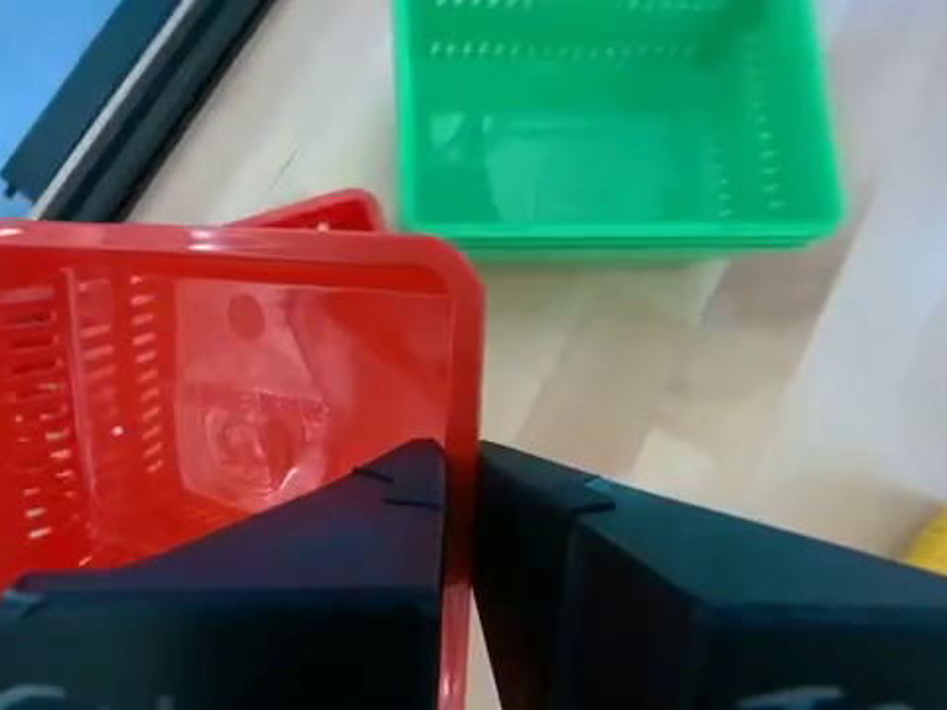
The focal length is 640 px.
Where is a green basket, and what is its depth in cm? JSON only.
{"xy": [616, 127], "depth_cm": 29.6}
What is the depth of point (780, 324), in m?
0.292
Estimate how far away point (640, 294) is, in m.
0.291
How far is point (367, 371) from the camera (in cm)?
14.8
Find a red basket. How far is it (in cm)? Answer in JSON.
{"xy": [111, 383], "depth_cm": 16.2}
